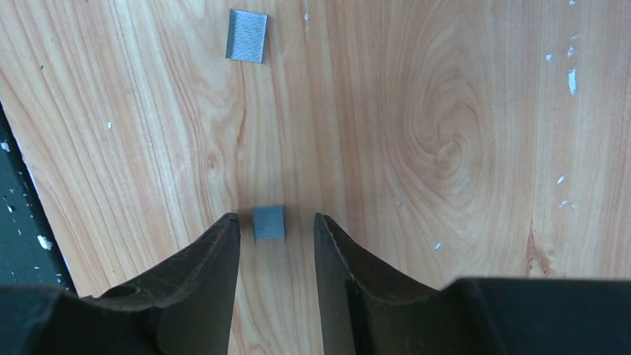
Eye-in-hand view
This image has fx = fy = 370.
How wide is the small grey staple block near [247, 23] from the gripper's point of view?
=> 0.013 m
What's the z-distance of the small grey staple block near [247, 23] from the camera?
=> 0.126 m
Estimate the real-world distance between the small grey staple block near [247, 23] and the small white scrap near [46, 243].
=> 0.123 m
